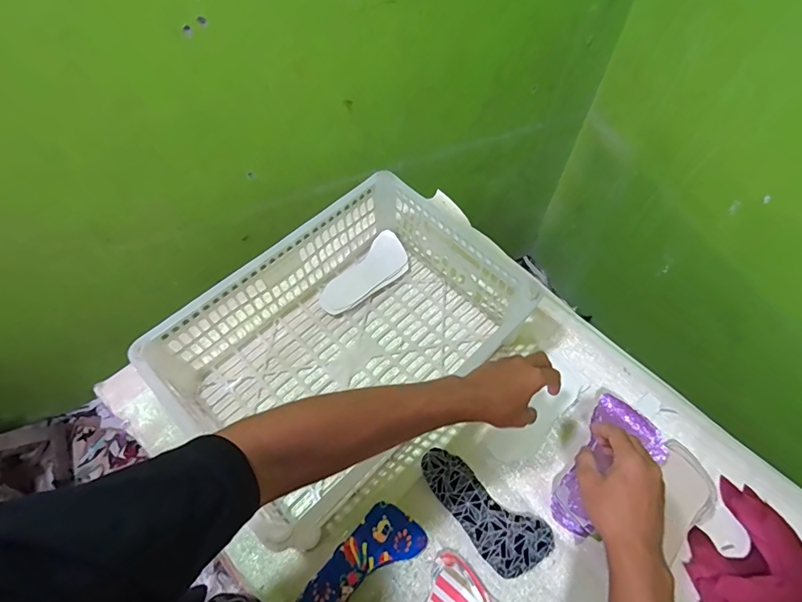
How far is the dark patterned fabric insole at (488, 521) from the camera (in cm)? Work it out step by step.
Edges: (429, 450), (537, 565)
Physical span ≈ 20.7 cm
Span in the image = √((537 - 429)² + (565 - 450)²) = 158 px
Focal length ≈ 440 px
Distance from the camera = focal length × physical span / span in the image = 440 × 20.7 / 158 = 57.6 cm
